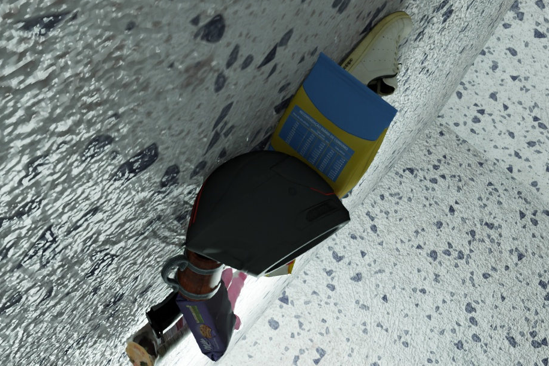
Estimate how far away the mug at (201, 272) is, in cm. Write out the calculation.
Edges: (163, 264), (219, 287)
True span ≈ 10.4 cm
Apparent span = sqrt((219 - 163)^2 + (287 - 264)^2) = 61 px
Focal length ≈ 550 px
Depth = focal length * true span / apparent span = 550 * 10.4 / 61 = 93.8 cm
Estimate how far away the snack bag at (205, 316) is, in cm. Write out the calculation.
Edges: (221, 281), (213, 360)
True span ≈ 15.5 cm
Apparent span = sqrt((221 - 213)^2 + (360 - 281)^2) = 79 px
Depth = focal length * true span / apparent span = 550 * 15.5 / 79 = 107.9 cm
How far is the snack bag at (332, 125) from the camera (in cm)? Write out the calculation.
Edges: (331, 58), (268, 148)
True span ≈ 17.7 cm
Apparent span = sqrt((331 - 268)^2 + (148 - 58)^2) = 110 px
Depth = focal length * true span / apparent span = 550 * 17.7 / 110 = 88.5 cm
